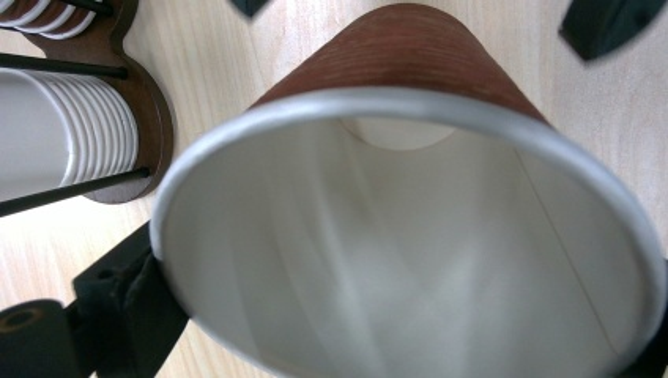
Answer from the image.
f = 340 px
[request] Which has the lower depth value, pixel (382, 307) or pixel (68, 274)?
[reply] pixel (382, 307)
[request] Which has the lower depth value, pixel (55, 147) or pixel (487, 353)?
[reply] pixel (487, 353)
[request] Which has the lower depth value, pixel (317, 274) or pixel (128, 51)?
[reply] pixel (317, 274)
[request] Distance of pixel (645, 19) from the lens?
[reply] 7.6 centimeters
